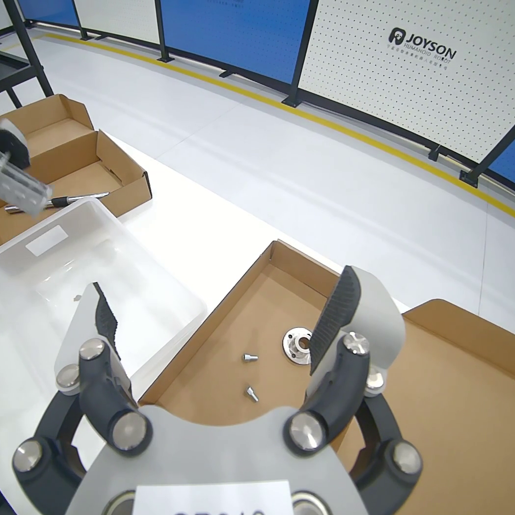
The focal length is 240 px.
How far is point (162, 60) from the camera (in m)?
1.855
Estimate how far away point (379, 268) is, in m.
0.978
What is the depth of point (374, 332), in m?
0.081
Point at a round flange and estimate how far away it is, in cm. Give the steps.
Location: (294, 343)
Edges: (295, 364), (297, 327)
Size in the image = √((297 - 295)² + (364 - 327)²) = 37 px
True size ≈ 5.2 cm
Depth = focal length · true size / size in the image = 240 · 5.2 / 37 = 33.7 cm
